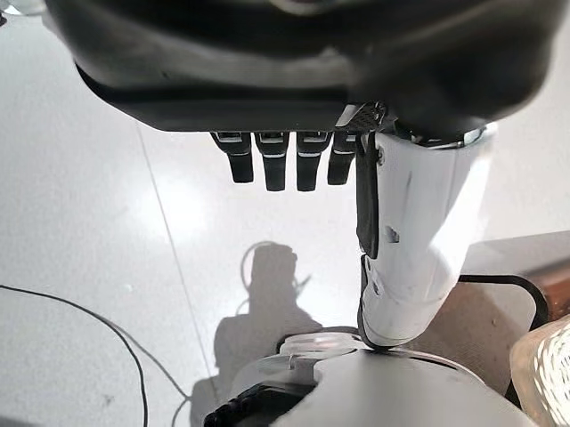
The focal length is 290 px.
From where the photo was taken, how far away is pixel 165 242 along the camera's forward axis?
60.3cm

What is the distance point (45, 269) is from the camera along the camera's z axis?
1.890 feet

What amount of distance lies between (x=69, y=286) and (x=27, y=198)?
0.216 meters

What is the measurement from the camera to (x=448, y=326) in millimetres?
588

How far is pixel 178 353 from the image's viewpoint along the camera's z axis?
54.5 cm

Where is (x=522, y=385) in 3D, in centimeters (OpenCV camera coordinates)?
(19.7, 15.2, 24.8)

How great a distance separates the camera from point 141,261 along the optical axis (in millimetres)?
589

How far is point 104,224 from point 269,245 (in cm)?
34.5

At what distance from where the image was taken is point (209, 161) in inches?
26.29

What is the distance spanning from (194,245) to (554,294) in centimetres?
56.2

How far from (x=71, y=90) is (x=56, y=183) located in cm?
23.6

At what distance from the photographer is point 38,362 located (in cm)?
53.0

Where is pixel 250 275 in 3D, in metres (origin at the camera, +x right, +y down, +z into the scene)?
(-0.086, 0.137, 0.596)

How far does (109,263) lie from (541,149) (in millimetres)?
1034

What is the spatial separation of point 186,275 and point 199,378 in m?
0.190

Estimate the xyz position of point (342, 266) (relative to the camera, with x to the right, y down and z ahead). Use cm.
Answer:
(10.6, 12.3, 61.6)

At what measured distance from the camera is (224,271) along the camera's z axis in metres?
0.595

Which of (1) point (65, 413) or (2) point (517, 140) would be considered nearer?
(1) point (65, 413)

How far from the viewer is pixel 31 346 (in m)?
0.537
